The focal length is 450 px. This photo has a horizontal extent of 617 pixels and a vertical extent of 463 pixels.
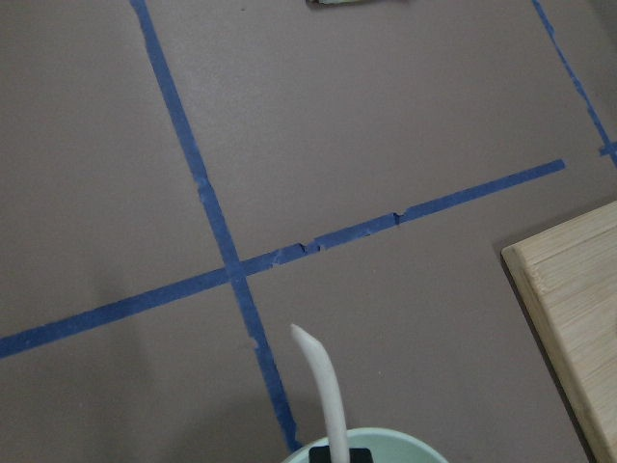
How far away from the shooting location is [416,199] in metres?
0.341

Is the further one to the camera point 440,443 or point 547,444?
point 547,444

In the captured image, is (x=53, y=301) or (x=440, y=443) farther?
(x=440, y=443)

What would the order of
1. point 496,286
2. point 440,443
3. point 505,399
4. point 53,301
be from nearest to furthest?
point 53,301 < point 440,443 < point 505,399 < point 496,286

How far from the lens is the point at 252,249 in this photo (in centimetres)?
28.5

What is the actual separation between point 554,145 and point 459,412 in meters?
0.262

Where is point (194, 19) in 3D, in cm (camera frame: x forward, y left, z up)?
(31.8, 8.1, 15.2)

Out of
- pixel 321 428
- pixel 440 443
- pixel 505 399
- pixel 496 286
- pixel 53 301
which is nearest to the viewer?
pixel 53 301

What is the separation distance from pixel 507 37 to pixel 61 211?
416 mm

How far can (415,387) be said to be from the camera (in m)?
0.298

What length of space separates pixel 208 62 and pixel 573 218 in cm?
33.1

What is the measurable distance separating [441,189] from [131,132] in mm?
228

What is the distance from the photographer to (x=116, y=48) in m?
0.291

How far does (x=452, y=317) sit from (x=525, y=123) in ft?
0.670

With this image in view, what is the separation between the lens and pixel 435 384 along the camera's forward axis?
30.4 cm

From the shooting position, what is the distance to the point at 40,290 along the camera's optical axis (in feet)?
0.784

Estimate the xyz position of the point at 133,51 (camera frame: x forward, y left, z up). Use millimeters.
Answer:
(295, 116, 120)

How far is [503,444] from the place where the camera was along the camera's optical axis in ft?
1.012

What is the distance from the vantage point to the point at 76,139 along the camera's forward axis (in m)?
0.267

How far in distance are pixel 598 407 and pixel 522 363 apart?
64 mm

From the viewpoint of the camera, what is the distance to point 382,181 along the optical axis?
335 millimetres

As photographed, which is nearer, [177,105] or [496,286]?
[177,105]

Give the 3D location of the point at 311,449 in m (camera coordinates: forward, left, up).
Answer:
(0.187, -0.001, -0.089)
